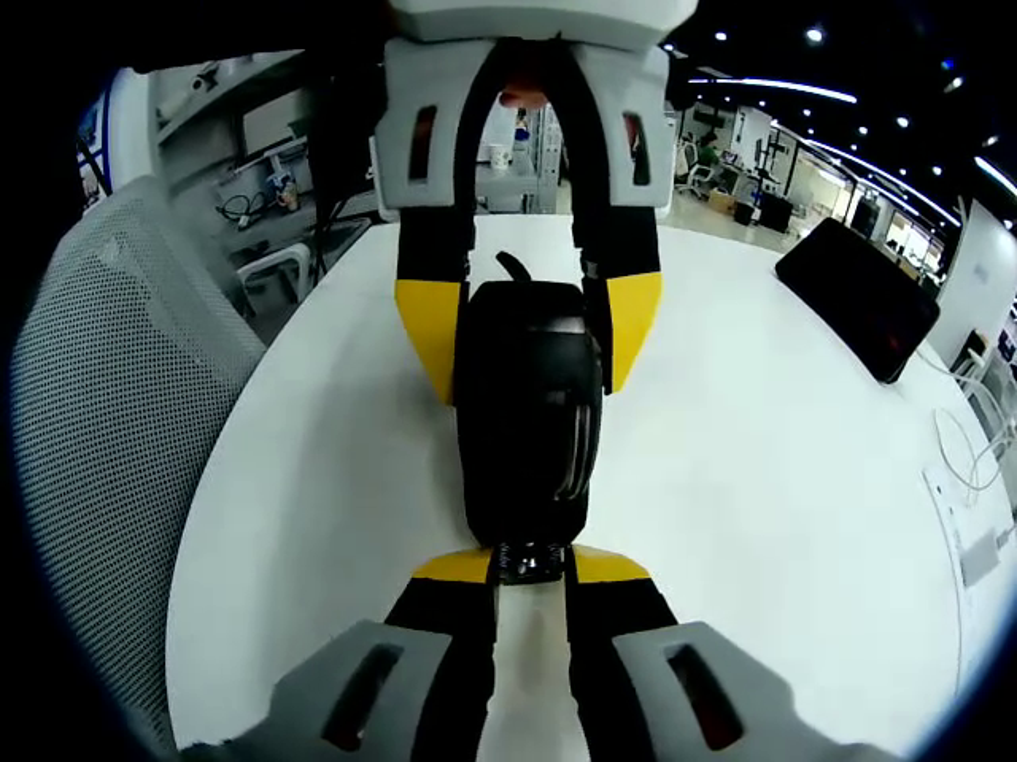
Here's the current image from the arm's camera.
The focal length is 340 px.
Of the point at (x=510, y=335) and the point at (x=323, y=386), the point at (x=323, y=386) is lower.
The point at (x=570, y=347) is 0.080 meters above the tabletop.
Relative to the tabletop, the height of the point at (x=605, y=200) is 0.114 meters.
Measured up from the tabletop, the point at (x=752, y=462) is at 0.000 meters.
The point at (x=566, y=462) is 0.058 meters above the tabletop.
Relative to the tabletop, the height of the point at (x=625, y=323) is 0.076 meters.
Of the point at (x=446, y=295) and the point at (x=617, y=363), the point at (x=617, y=363) is lower.
